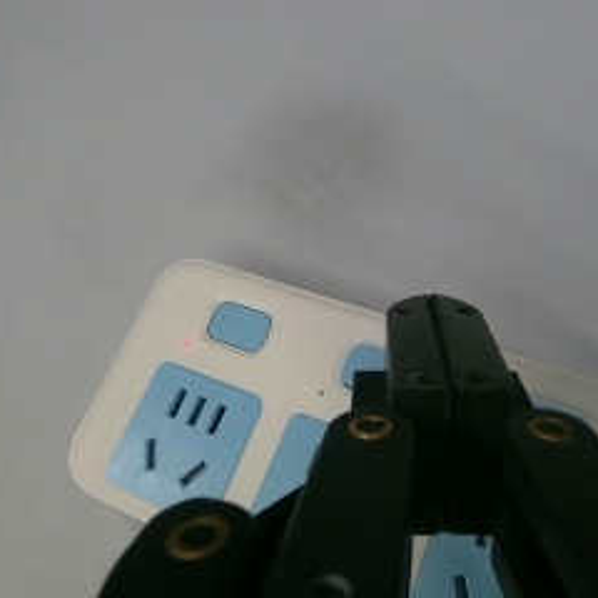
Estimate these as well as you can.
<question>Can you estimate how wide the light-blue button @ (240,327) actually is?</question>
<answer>11 mm</answer>
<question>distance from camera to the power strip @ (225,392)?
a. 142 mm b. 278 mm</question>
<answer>a.</answer>
